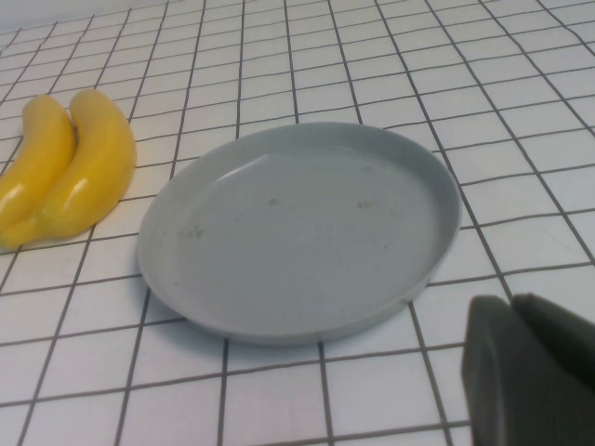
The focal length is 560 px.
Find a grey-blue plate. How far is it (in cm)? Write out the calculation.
Location: (297, 233)
Edges: (136, 249), (459, 218)
Span in pixels = sqrt((459 - 136)^2 + (249 - 218)^2) = 324 px
Physical span ≈ 19.1 cm
Depth = focal length * physical span / span in pixels = 560 * 19.1 / 324 = 33.0 cm
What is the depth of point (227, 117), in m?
0.48
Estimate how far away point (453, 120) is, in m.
0.42
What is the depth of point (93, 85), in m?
0.58
